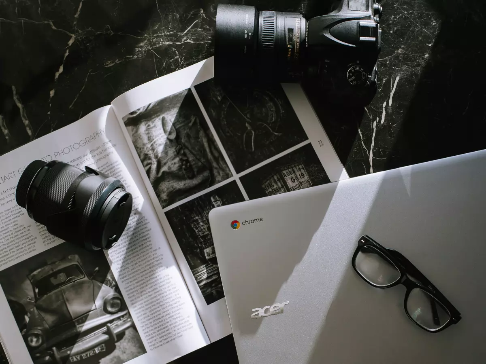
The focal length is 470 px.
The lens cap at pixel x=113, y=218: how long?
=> 68 mm
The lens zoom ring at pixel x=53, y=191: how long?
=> 67 mm
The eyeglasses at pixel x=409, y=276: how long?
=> 125 mm
